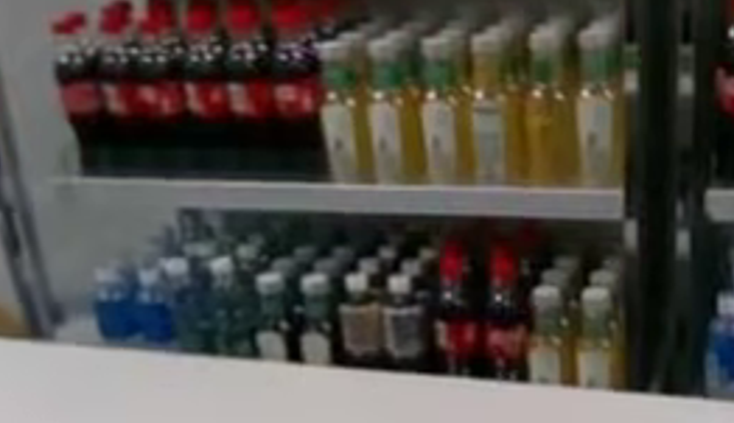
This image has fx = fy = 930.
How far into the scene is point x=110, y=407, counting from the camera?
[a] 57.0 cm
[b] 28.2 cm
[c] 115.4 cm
[a]
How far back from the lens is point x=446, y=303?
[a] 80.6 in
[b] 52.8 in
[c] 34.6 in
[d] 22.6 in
[b]
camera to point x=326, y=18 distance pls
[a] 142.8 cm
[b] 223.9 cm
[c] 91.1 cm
[a]
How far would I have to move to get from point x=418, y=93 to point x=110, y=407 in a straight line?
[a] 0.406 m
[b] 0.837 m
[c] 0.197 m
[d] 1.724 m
[b]
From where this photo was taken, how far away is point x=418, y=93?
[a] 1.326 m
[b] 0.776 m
[a]
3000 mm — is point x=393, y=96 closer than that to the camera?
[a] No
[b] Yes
[b]
